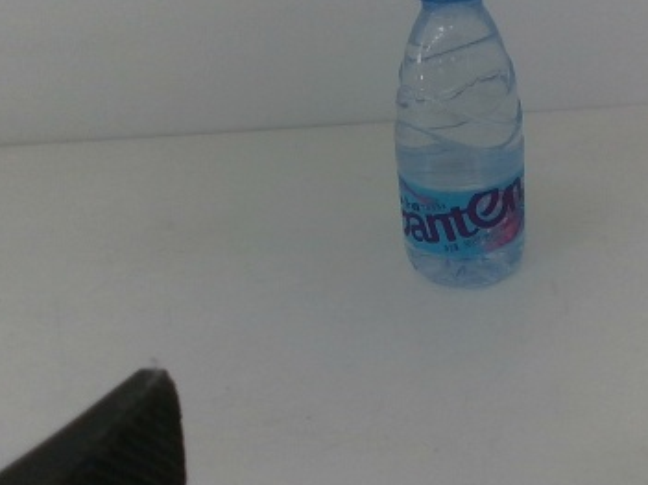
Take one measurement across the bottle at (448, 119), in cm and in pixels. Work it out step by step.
Real size: about 6.0 cm
Opposite edges: (397, 121), (520, 118)
Apparent size = sqrt((520 - 397)^2 + (121 - 118)^2) = 123 px
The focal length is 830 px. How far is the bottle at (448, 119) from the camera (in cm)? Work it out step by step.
Distance from the camera = focal length * real size / apparent size = 830 * 6.0 / 123 = 40.5 cm
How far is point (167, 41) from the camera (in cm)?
62.3
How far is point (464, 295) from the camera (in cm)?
43.5
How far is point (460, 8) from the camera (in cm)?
37.6
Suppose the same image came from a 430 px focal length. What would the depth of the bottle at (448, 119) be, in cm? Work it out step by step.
Distance from the camera = focal length * real size / apparent size = 430 * 6.0 / 123 = 21.0 cm
